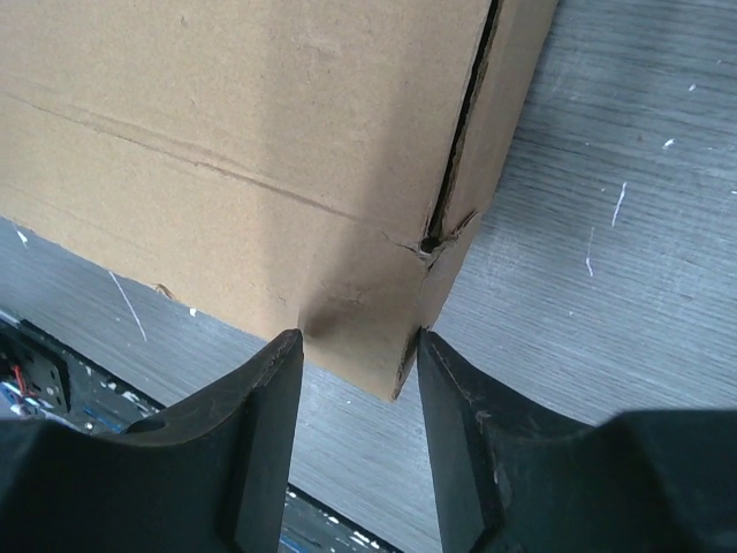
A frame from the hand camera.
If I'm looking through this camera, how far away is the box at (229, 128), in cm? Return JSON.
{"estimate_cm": 13}

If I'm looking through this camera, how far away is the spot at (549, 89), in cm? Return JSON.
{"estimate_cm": 16}

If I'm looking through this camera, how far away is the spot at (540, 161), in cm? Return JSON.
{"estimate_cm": 17}

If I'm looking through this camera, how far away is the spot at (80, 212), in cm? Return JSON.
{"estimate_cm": 18}

